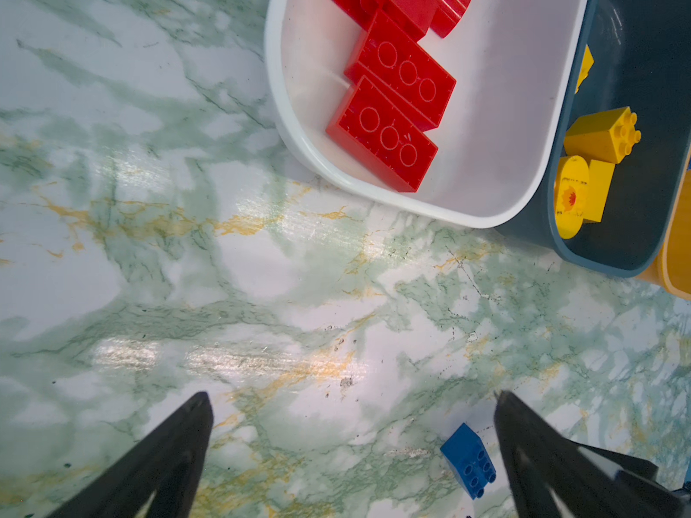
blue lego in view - yes
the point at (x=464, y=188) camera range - 0.201 m
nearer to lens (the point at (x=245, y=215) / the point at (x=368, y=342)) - the point at (x=245, y=215)
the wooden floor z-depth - no wooden floor in this image
